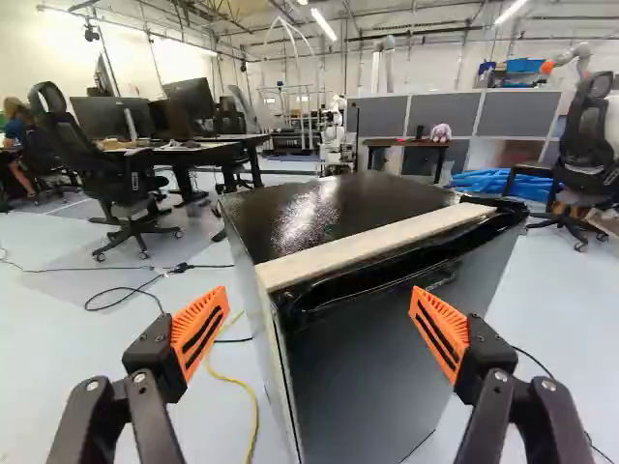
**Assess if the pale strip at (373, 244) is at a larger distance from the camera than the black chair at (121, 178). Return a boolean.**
False

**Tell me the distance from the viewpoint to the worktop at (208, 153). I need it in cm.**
About 148.3 cm.

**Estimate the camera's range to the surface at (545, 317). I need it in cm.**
About 121.7 cm.

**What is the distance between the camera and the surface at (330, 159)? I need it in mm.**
About 2994 mm.

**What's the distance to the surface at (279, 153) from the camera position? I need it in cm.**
About 605.9 cm.

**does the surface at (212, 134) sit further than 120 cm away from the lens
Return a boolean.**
True

